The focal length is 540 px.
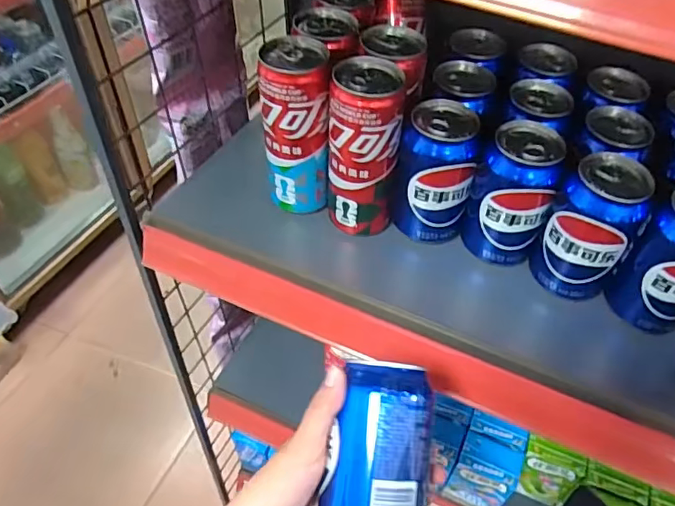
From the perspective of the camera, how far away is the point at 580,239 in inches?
15.26

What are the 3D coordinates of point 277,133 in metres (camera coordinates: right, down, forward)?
(-0.047, -0.096, 0.438)

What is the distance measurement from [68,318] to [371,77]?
5.178ft

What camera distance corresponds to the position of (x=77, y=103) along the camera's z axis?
178.8cm

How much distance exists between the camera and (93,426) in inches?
59.94

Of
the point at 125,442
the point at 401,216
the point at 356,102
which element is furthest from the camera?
the point at 125,442

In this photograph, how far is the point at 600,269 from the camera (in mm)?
408

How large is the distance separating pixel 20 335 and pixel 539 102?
167.0 cm

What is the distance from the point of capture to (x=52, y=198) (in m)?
1.819

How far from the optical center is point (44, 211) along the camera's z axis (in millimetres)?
1803

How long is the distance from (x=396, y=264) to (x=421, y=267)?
26 millimetres

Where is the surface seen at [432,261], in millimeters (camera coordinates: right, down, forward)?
(90, 8, 502)

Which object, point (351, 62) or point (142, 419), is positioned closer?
point (351, 62)

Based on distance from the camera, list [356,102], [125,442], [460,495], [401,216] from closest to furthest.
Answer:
1. [356,102]
2. [401,216]
3. [460,495]
4. [125,442]

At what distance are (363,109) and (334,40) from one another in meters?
0.088

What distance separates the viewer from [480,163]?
41.3 cm

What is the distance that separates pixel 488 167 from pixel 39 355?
1602 millimetres

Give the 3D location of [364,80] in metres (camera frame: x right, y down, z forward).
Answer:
(0.020, -0.125, 0.388)

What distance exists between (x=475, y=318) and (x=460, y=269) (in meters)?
0.060

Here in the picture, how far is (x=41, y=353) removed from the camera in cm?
162.9

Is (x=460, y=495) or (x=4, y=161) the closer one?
(x=460, y=495)

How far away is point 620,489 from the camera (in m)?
0.550

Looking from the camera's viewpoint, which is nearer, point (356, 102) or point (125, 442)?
point (356, 102)
